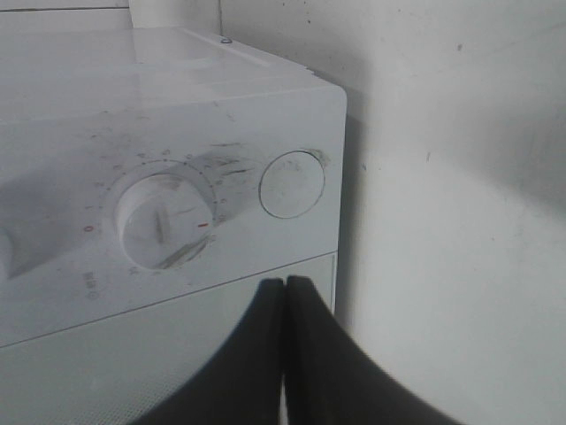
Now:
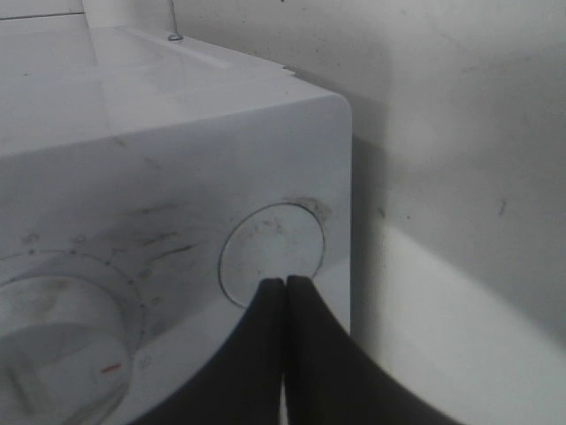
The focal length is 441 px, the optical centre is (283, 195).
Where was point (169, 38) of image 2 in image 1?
[222, 41]
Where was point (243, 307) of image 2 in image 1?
[271, 214]
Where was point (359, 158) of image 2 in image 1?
[352, 132]
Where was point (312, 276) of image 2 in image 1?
[315, 202]
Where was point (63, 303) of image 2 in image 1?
[182, 186]
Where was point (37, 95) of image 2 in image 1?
[155, 76]
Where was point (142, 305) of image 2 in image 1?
[215, 202]
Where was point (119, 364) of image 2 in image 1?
[207, 224]
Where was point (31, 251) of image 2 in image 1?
[165, 160]
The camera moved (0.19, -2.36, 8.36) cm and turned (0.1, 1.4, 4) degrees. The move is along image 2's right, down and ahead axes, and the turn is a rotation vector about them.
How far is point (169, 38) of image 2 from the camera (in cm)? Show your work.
Same point in image 1: (222, 41)
Lens distortion: small
Without the rotation = (222, 41) rotated by (-0.1, -1.4, -4) degrees = (200, 46)
Shift in x = 200 - 169 = 31 px
Pixels from centre = 200 - 283 = -83 px
Depth = (focal length · move right - pixels from centre · move ahead) / shift = (441 · 0.19 - (-83) · 8.36) / 31 = (83.79 - (-693.88)) / 31 = 777.67 / 31 = 25.1 cm
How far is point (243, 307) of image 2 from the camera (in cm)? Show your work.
Same point in image 1: (271, 214)
Lens distortion: small
Without the rotation = (271, 214) rotated by (-0.1, -1.4, -4) degrees = (262, 216)
Shift in y = 216 - 307 = -91 px
Pixels from centre = 216 - 195 = 21 px
Depth = (focal length · move down - pixels from centre · move ahead) / shift = (441 · (-2.36) - 21 · 8.36) / (-91) = (-1040.76 - 175.56) / (-91) = -1216.32 / (-91) = 13.4 cm
